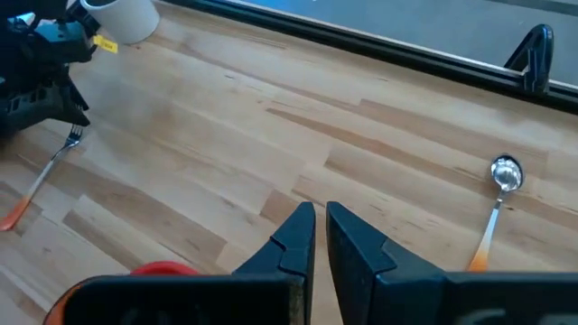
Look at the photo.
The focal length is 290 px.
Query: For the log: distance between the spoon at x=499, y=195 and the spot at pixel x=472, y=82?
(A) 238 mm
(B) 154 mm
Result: B
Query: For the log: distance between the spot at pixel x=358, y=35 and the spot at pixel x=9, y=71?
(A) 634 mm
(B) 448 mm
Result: B
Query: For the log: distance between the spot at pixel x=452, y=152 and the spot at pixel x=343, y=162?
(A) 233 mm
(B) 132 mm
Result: B
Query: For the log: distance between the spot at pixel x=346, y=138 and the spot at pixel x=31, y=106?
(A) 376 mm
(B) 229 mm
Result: A
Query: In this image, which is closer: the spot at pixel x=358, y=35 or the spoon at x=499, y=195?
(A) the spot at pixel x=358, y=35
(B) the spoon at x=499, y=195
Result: B
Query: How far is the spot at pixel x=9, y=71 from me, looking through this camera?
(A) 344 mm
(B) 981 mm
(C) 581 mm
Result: A
